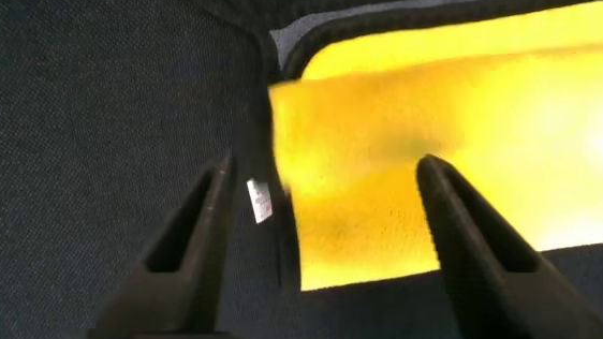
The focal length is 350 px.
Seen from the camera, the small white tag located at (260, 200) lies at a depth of 7.3 in.
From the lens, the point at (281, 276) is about 7.6 in away.
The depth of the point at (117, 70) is 6.5 in.
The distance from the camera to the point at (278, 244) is 7.5 in.
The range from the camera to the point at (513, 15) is 6.7 in.
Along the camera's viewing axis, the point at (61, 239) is 7.0 in out.
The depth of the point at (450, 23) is 6.7 in.
